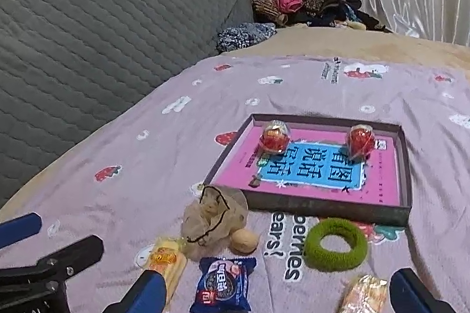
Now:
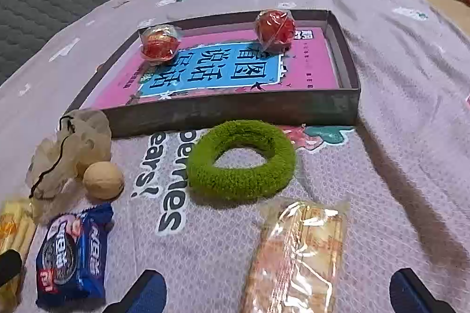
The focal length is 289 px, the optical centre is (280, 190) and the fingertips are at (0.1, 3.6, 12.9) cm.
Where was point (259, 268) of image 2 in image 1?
[346, 303]
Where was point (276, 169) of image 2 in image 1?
[356, 255]
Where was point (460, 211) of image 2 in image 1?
[455, 289]
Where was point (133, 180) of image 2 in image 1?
[264, 243]
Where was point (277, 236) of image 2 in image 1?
[356, 290]
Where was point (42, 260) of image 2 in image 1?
[204, 284]
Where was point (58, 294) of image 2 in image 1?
[214, 306]
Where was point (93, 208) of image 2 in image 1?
[242, 258]
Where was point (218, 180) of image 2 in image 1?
[325, 257]
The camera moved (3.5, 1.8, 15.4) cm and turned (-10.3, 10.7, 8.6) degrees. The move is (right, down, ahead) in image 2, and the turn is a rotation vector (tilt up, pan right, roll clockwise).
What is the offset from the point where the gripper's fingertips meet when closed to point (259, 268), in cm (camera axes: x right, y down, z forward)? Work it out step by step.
Match in image 1: (346, 303)
Lens distortion: too large to triangulate
Depth ≈ 12.8 cm
Right of the camera = (x − centre x) × depth / focal length = (259 − 280) × 12.8 / 289 = -0.9 cm
Down from the camera = (y − centre y) × depth / focal length = (268 − 190) × 12.8 / 289 = 3.5 cm
Offset = (right, down, depth) − fingertips = (-0.9, 3.5, 12.8) − (0.1, 3.6, 12.9) = (-1.0, -0.1, -0.1) cm
Between the fingers? yes
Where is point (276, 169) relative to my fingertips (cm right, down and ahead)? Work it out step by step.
Match in image 1: (356, 255)
Lens distortion: too large to triangulate
Depth ≈ 18.5 cm
Right of the camera = (x − centre x) × depth / focal length = (276 − 280) × 18.5 / 289 = -0.3 cm
Down from the camera = (y − centre y) × depth / focal length = (169 − 190) × 18.5 / 289 = -1.3 cm
Offset = (right, down, depth) − fingertips = (-0.3, -1.3, 18.5) − (0.1, 3.6, 12.9) = (-0.4, -4.9, 5.6) cm
Between the fingers? no
